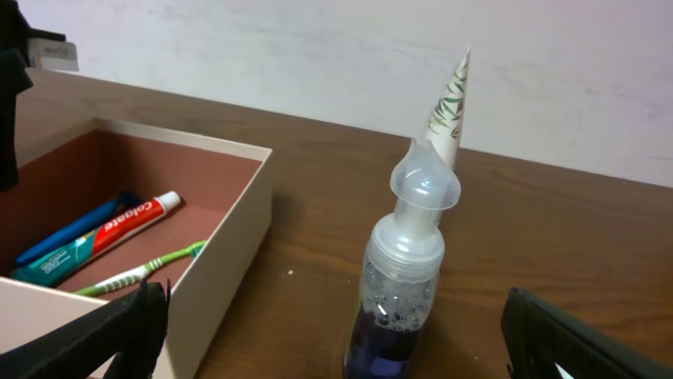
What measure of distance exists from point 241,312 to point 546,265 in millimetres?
324

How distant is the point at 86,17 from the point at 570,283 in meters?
0.827

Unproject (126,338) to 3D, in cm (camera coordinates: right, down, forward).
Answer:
(-4.7, 3.4, 7.7)

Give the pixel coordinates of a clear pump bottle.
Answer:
(405, 284)

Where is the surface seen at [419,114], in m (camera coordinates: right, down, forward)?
(0.144, -0.124, 0.574)

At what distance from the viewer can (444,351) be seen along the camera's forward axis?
10.79 inches

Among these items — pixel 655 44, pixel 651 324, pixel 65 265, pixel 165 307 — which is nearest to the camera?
pixel 165 307

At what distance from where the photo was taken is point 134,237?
0.333 metres

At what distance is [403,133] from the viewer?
1.962ft

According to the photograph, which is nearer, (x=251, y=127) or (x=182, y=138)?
(x=182, y=138)

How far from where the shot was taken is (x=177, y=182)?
35.4 centimetres

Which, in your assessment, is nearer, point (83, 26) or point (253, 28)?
point (253, 28)

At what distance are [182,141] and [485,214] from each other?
0.369 m

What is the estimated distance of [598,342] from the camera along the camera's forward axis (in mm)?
67

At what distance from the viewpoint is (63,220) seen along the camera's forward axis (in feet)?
1.012

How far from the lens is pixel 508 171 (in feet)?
1.791

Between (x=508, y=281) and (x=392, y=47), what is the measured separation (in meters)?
0.370

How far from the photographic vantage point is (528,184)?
0.517 metres
